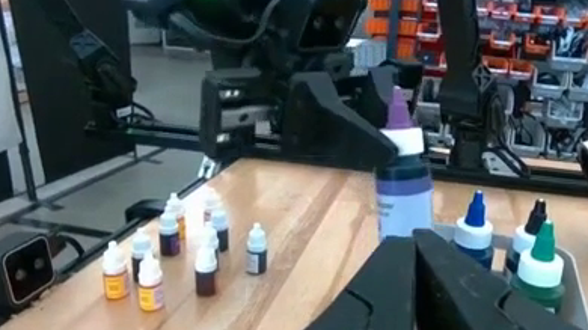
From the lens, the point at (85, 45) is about 0.799 meters away.
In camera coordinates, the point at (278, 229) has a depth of 0.561 meters.
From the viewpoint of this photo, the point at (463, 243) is 0.344 meters away.
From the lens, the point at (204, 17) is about 0.348 meters away.
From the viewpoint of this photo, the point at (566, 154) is 2.015 meters away.
